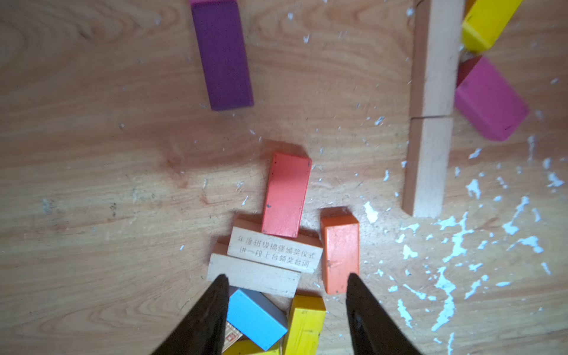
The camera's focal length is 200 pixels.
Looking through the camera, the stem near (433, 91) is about 15 centimetres away.
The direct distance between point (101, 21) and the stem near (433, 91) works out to 24 centimetres.
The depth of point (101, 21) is 13 centimetres.
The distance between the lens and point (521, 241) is 20 centimetres.
